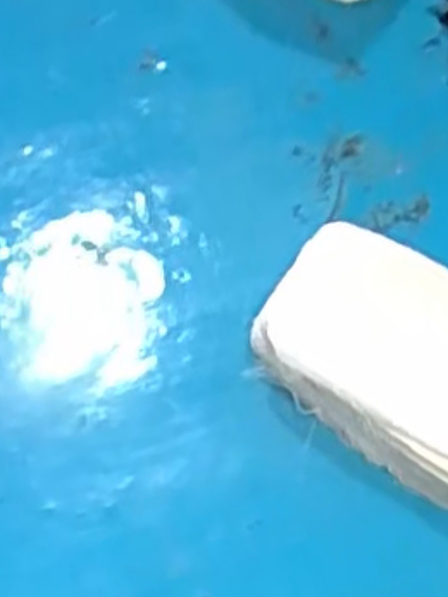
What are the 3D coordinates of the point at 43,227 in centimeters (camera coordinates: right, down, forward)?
(-6.1, -2.4, 34.6)

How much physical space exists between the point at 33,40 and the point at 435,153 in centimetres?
16.9

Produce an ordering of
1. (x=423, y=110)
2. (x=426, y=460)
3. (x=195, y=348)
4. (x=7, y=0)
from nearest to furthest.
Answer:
(x=426, y=460)
(x=195, y=348)
(x=423, y=110)
(x=7, y=0)

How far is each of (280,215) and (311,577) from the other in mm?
129

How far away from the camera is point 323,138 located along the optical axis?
37.3 centimetres

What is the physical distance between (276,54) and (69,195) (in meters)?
0.100

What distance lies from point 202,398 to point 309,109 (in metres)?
0.127

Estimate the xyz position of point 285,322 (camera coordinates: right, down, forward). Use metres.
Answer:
(0.018, 0.008, 0.310)

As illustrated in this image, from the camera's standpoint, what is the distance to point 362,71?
0.395m

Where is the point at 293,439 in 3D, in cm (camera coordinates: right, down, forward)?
(2.1, 4.3, 30.5)

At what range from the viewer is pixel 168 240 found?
350 millimetres

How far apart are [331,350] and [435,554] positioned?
0.067m

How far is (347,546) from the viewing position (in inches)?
11.31

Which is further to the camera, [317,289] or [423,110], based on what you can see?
[423,110]

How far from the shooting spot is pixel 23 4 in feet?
1.406

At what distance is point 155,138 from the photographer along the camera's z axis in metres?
0.377

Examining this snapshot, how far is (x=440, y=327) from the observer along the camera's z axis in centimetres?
30.7

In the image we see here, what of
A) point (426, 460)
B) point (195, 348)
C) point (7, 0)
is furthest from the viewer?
point (7, 0)

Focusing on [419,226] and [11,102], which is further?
[11,102]

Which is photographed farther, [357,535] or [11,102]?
[11,102]

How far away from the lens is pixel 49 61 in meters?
0.409

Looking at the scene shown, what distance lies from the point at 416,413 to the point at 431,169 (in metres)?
0.106

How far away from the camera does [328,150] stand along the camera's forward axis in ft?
1.213
